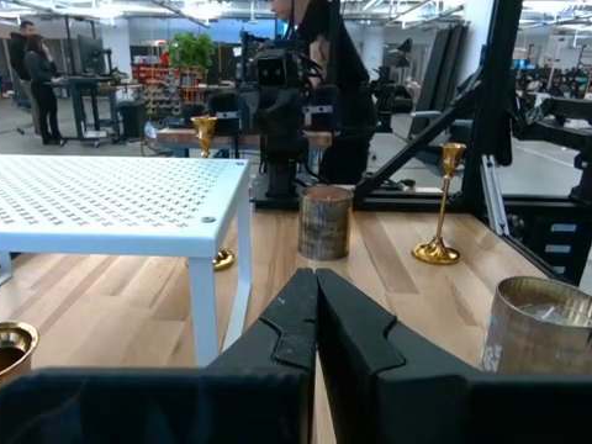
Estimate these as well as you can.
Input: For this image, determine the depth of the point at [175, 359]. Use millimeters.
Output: 393 mm
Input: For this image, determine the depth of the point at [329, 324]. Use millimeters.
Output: 86 mm
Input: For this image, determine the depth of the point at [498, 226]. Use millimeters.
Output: 779 mm
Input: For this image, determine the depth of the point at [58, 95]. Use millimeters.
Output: 4253 mm
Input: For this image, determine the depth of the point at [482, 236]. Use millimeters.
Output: 742 mm
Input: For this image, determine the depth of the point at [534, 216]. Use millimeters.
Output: 888 mm
